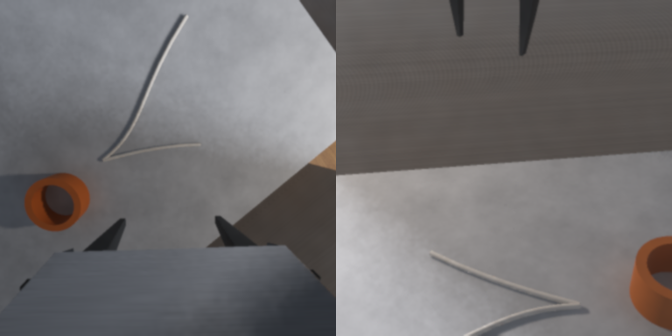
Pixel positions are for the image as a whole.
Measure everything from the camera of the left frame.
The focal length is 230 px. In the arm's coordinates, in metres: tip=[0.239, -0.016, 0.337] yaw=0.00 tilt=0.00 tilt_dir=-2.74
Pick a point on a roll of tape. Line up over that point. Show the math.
Roll of tape: pixel (44, 210)
Going straight down, the gripper lands at: (169, 162)
Gap right in the picture ≈ -0.244 m
Gap up in the picture ≈ -0.088 m
Picture right, in the arm's axes = (cos(yaw), sin(yaw)) = (cos(0.00), sin(0.00)) = (1.000, 0.000)
Picture up, in the arm's axes = (-sin(yaw), cos(yaw)) = (0.000, 1.000)
Move = gap right × picture right + gap up × picture up = -0.244 × (1.000, 0.000) + (-0.088) × (0.000, 1.000) = (-0.244, -0.088) m
New position = tip + move = (0.239, -0.016) + (-0.244, -0.088) = (-0.005, -0.104) m
Length of the move = √((-0.244)² + (-0.088)²) = 0.259 m
Lined up before moving (within 0.02 m)? 0.259 ≥ 0.02, so no
